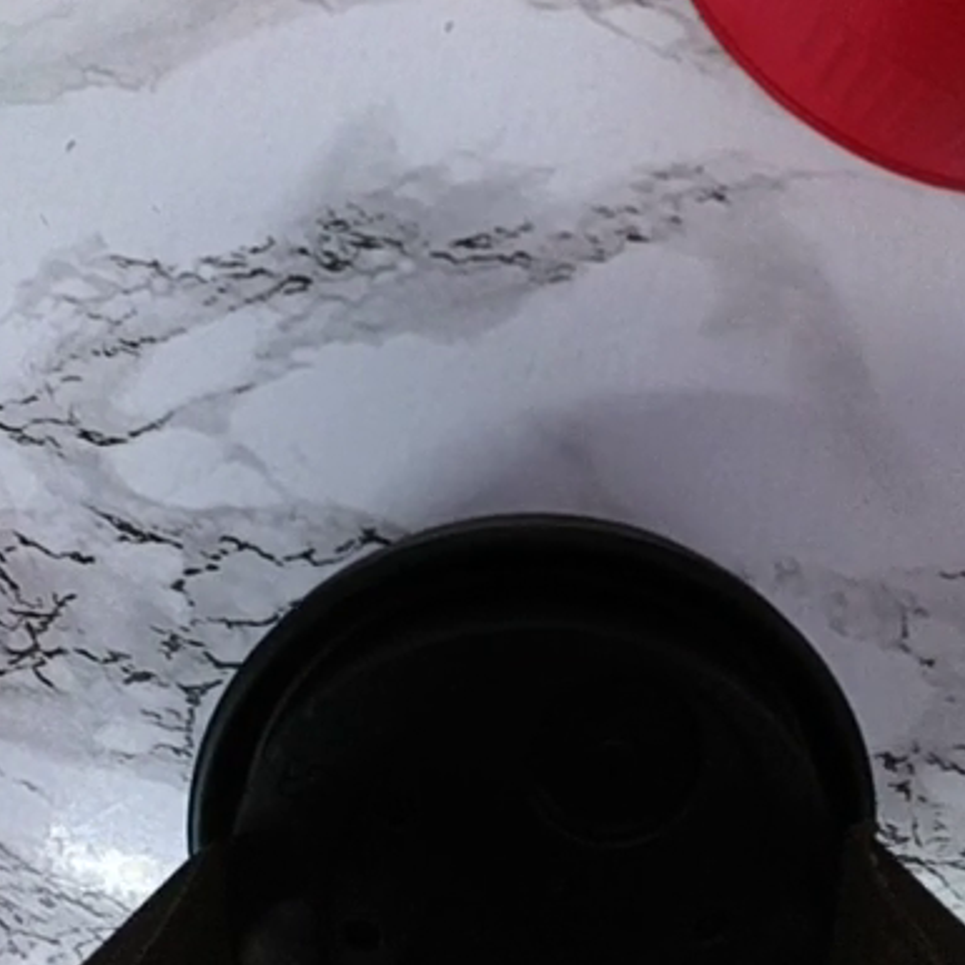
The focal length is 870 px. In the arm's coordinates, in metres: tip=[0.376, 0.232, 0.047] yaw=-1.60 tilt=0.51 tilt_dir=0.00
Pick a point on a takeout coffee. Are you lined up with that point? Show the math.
Takeout coffee: pixel (532, 780)
Going straight down, the gripper lands at: (532, 897)
Offset right in the image ~ -0.001 m
Offset up in the image ~ 0.018 m
Image right, in the arm's axes = (cos(yaw), sin(yaw)) = (cos(-1.60), sin(-1.60)) = (-0.029, -1.000)
Image up, in the arm's axes = (-sin(yaw), cos(yaw)) = (1.000, -0.029)
Move = offset right * image right + offset up * image up = -0.001 * (-0.029, -1.000) + 0.018 * (1.000, -0.029) = (0.018, 0.000) m
Goal = tip + move = (0.376, 0.232) + (0.018, 0.000) = (0.394, 0.232) m
Length of the move = sqrt(0.018**2 + 0.000**2) = 0.018 m
Lined up (within 0.02 m)? 0.018 < 0.02, so yes
